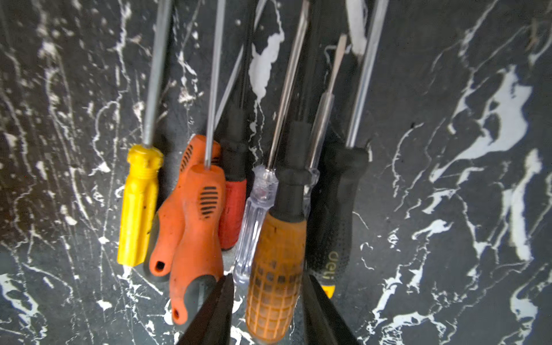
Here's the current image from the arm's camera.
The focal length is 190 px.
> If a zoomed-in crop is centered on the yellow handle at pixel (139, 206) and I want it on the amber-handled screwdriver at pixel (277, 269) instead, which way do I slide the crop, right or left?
right
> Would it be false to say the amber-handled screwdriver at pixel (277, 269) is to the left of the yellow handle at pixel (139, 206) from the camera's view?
yes
